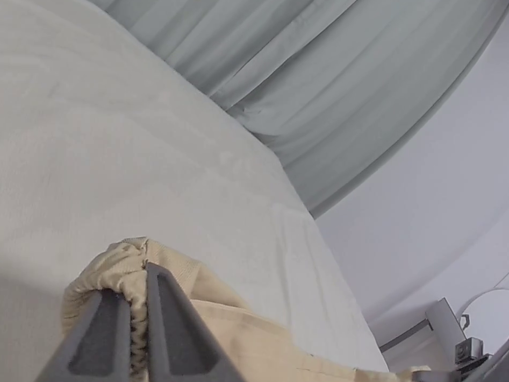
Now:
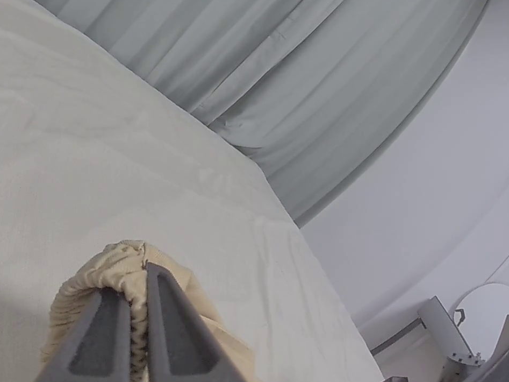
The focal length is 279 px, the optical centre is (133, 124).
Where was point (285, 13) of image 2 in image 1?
out of view
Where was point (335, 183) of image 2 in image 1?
[351, 177]
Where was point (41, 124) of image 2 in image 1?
[65, 92]
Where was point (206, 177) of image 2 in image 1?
[226, 160]
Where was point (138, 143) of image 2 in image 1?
[160, 121]
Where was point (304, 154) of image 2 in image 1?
[321, 145]
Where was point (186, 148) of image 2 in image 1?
[206, 130]
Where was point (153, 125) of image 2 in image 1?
[174, 104]
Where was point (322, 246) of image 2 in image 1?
[334, 240]
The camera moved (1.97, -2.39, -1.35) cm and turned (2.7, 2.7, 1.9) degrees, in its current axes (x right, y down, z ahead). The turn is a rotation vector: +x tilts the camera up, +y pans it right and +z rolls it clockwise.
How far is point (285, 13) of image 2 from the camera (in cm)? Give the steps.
Same point in image 1: out of view, so can't triangulate
Depth ≈ 111.1 cm
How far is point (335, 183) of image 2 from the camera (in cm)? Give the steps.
Same point in image 1: (351, 177)
Lens distortion: too large to triangulate
Depth ≈ 166.6 cm
